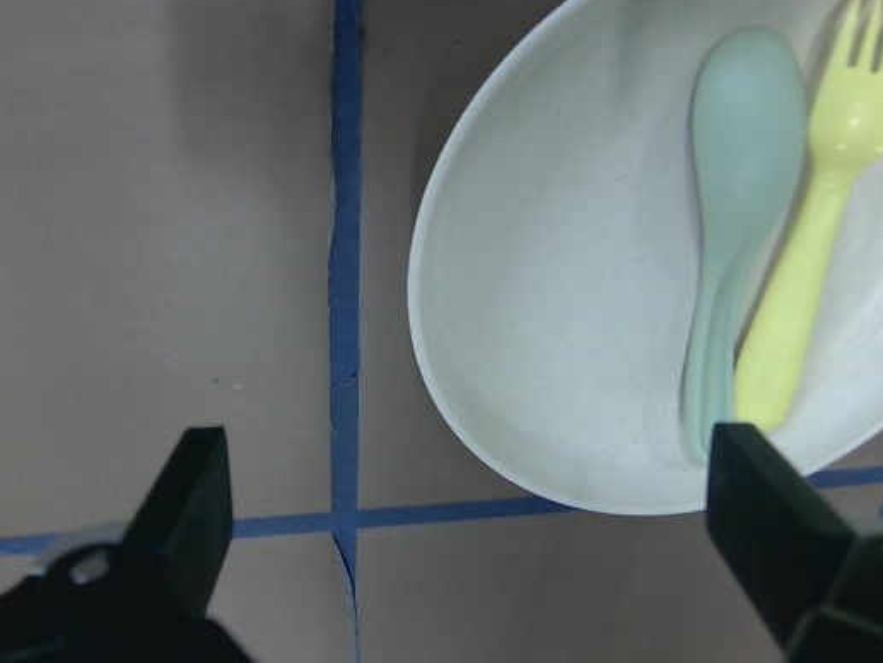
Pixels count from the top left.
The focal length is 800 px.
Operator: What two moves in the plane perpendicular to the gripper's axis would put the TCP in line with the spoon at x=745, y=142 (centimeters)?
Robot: 8.7 to the right and 5.3 up
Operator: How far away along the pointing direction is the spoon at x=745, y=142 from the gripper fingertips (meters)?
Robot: 0.095
